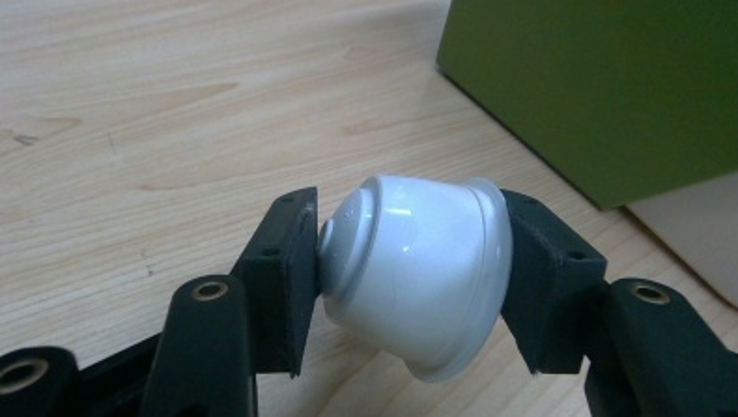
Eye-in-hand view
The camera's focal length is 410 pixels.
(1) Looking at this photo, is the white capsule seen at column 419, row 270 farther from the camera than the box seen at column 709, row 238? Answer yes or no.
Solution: No.
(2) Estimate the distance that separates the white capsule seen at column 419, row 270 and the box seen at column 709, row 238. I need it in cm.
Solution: approx 13.7 centimeters
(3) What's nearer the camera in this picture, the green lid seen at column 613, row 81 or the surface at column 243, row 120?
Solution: The green lid seen at column 613, row 81, it seems.
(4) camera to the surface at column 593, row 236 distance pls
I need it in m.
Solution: Its depth is about 0.168 meters.
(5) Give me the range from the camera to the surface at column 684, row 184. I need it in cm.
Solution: Roughly 14.5 centimeters.
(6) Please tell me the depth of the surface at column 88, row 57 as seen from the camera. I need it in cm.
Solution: Somewhere near 20.3 centimeters.
